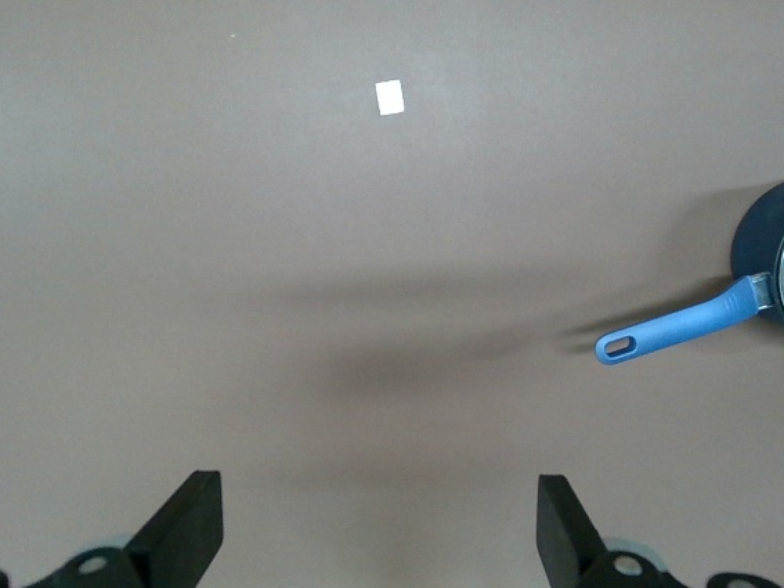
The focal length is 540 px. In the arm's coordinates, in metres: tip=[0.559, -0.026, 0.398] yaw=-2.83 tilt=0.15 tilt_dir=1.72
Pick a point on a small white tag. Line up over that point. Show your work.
Small white tag: pixel (390, 98)
Going straight down, the gripper lands at: (414, 252)
Offset right in the image ~ -0.021 m
Offset up in the image ~ 0.152 m
Image right, in the arm's axes = (cos(yaw), sin(yaw)) = (cos(-2.83), sin(-2.83)) = (-0.952, -0.307)
Image up, in the arm's axes = (-sin(yaw), cos(yaw)) = (0.307, -0.952)
Move = offset right * image right + offset up * image up = -0.021 * (-0.952, -0.307) + 0.152 * (0.307, -0.952) = (0.067, -0.138) m
Goal = tip + move = (0.559, -0.026) + (0.067, -0.138) = (0.626, -0.164) m
Length of the move = sqrt(0.067**2 + (-0.138)**2) = 0.153 m
Already lined up (within 0.02 m)? 0.153 >= 0.02, so no
